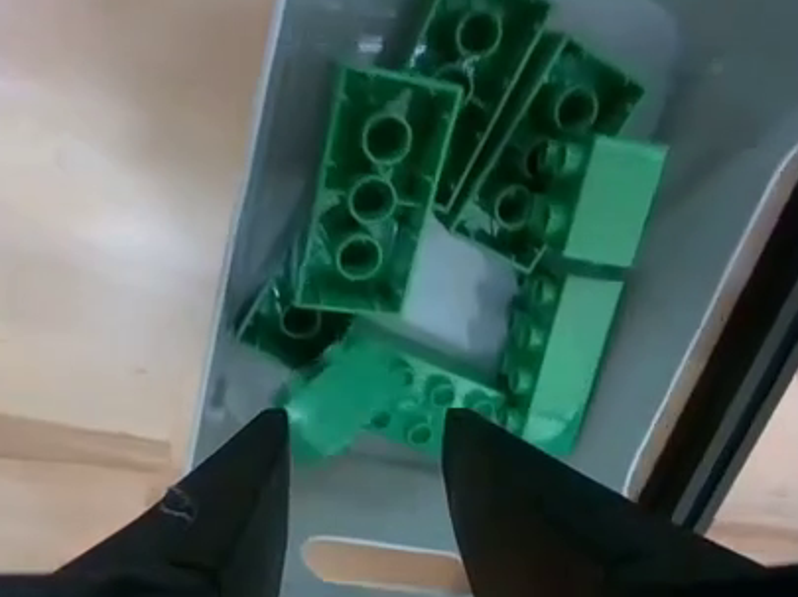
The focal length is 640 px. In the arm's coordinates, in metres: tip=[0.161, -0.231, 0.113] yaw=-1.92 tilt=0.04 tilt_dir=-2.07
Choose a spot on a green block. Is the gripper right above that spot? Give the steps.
Green block: at (395, 109)
Going straight down, the gripper lands at: (345, 295)
Gap right in the picture ≈ 0.011 m
Gap up in the picture ≈ 0.051 m
Picture right, in the arm's axes = (cos(yaw), sin(yaw)) = (cos(-1.92), sin(-1.92)) = (-0.342, -0.940)
Picture up, in the arm's axes = (-sin(yaw), cos(yaw)) = (0.940, -0.342)
Move = gap right * picture right + gap up * picture up = 0.011 * (-0.342, -0.940) + 0.051 * (0.940, -0.342) = (0.044, -0.028) m
Goal = tip + move = (0.161, -0.231) + (0.044, -0.028) = (0.205, -0.259) m
Distance to move = sqrt(0.044^2 + (-0.028)^2) = 0.052 m
Lined up (within 0.02 m)? 0.052 >= 0.02, so no
